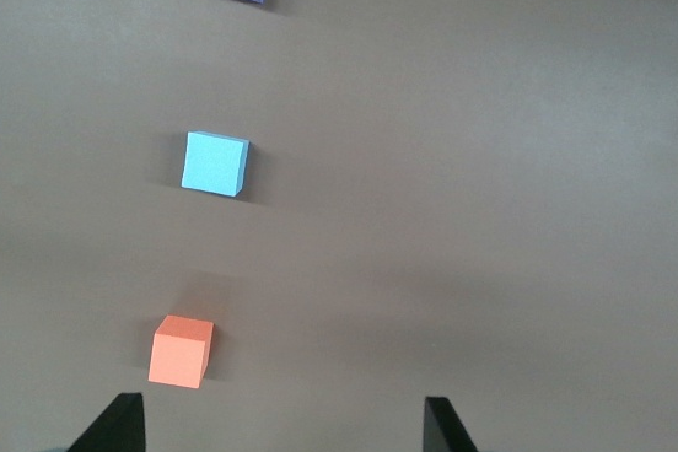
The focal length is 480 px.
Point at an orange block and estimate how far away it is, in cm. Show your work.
Position in the image: (182, 339)
Opposite edges: (174, 385), (186, 318)
Span in the image = sqrt((186 - 174)**2 + (385 - 318)**2) = 68 px
Physical span ~ 8.1 cm
Distance = focal length * physical span / span in the image = 480 * 8.1 / 68 = 57.2 cm
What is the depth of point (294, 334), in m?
0.623
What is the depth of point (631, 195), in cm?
60.5
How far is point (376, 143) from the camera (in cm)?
57.2
